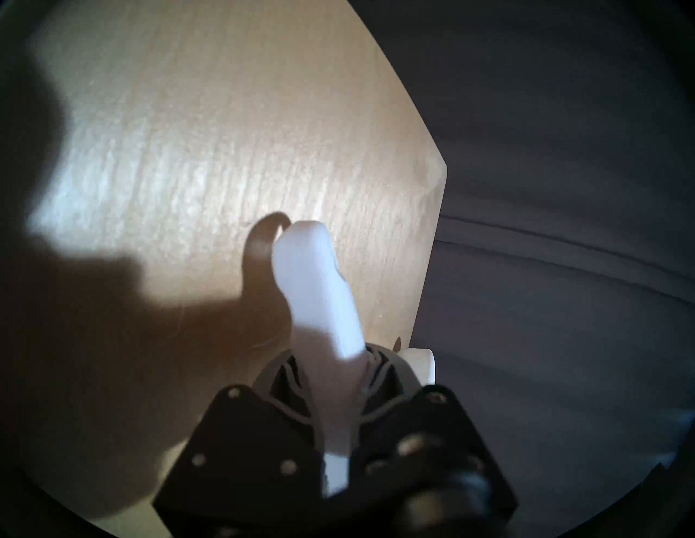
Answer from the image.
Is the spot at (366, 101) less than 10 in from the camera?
yes

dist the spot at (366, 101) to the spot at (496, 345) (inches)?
Roughly 37.9 in.

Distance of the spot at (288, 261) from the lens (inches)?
Around 3.5 in.

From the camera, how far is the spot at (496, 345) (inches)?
34.0 in.

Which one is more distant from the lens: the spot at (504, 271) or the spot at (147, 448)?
The spot at (504, 271) is deeper.

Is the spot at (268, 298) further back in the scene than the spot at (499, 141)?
no

